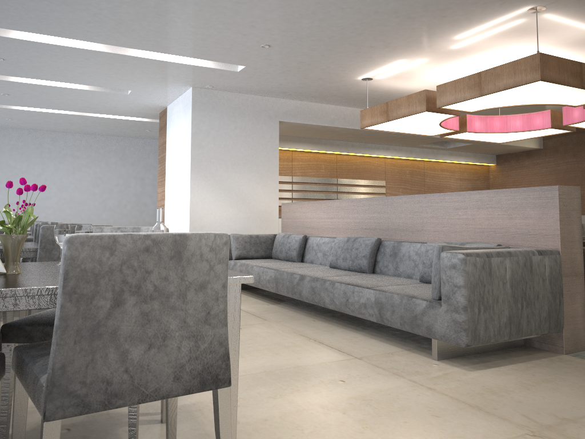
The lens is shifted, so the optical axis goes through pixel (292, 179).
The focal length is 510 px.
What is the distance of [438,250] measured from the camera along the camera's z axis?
2.89m

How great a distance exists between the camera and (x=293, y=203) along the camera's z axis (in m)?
6.12

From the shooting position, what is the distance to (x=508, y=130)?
20.8ft

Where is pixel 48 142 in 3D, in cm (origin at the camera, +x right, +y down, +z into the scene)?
(-474, -72, 980)

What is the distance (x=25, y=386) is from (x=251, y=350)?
78.4 inches

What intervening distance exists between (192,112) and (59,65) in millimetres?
1625

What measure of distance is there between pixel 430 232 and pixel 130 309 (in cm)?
326

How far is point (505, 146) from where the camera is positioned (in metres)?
9.37

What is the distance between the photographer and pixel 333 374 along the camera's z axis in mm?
2597

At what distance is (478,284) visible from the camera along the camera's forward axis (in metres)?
2.69

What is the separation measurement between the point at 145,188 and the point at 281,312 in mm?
7012

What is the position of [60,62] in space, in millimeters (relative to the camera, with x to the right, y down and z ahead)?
(-2531, -1279, 5517)

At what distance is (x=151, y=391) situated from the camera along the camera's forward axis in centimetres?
114

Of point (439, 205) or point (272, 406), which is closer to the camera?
point (272, 406)

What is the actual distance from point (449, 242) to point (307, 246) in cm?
210

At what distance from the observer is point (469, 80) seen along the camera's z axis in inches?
182

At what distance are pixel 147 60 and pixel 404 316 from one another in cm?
391

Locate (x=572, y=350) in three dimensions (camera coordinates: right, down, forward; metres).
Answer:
(1.68, 1.02, 3.03)

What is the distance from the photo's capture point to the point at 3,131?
9451 millimetres

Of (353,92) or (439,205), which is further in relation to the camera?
(353,92)

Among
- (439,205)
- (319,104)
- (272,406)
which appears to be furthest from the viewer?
(319,104)

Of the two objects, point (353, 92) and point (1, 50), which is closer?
point (1, 50)

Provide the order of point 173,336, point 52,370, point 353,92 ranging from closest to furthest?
point 52,370, point 173,336, point 353,92
